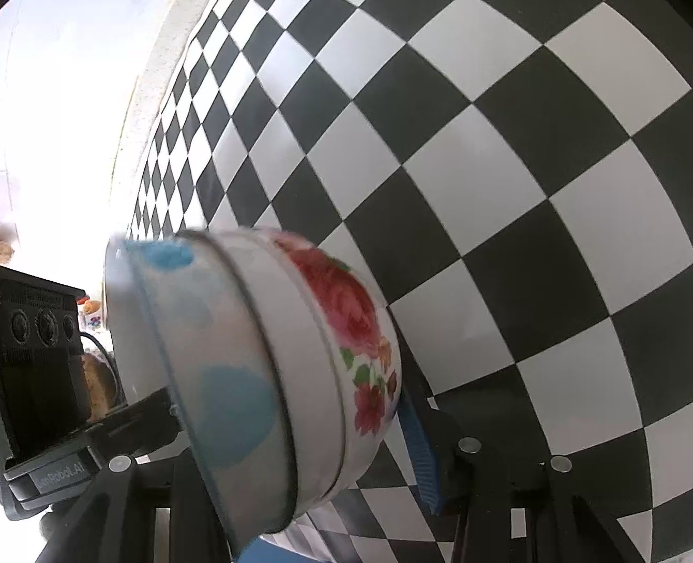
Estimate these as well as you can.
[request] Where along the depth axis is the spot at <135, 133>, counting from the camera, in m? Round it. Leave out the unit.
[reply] 0.31
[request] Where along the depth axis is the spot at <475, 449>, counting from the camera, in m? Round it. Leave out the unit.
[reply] 0.08
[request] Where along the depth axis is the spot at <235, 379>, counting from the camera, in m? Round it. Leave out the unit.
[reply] 0.07
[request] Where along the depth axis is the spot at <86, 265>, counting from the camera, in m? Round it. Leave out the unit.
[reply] 0.48
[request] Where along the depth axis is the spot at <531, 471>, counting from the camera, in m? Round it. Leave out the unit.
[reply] 0.07
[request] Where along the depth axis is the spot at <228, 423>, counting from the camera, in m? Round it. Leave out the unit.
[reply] 0.06
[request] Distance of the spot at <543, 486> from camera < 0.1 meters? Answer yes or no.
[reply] yes
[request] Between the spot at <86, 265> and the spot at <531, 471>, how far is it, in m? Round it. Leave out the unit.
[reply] 0.71
